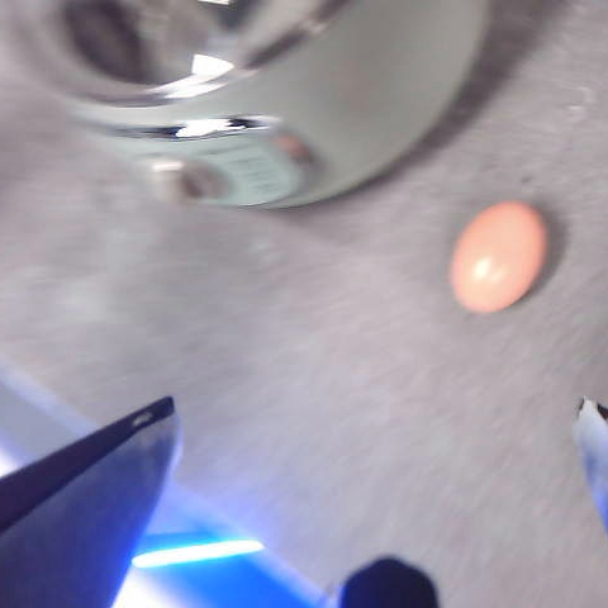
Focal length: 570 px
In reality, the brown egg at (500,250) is 4.4 cm wide.
